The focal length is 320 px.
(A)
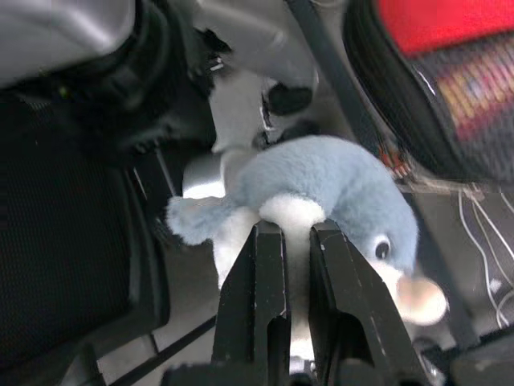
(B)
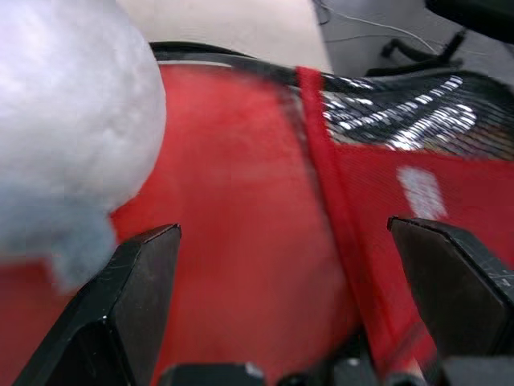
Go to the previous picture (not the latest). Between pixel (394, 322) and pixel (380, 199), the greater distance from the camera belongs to pixel (380, 199).
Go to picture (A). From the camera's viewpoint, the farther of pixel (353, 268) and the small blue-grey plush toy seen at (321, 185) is the small blue-grey plush toy seen at (321, 185).
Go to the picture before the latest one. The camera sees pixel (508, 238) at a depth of six hundred ninety-two millimetres.
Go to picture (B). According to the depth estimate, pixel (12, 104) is sixty-three millimetres from the camera.
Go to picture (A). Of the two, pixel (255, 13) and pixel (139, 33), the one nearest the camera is pixel (139, 33).
